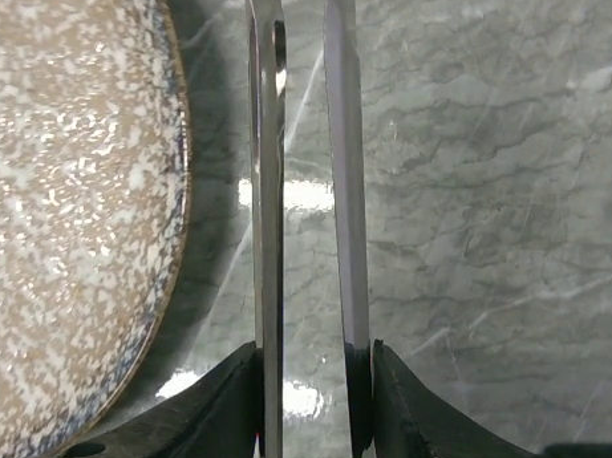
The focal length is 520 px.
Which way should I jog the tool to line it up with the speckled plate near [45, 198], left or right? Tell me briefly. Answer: I'm going with left.
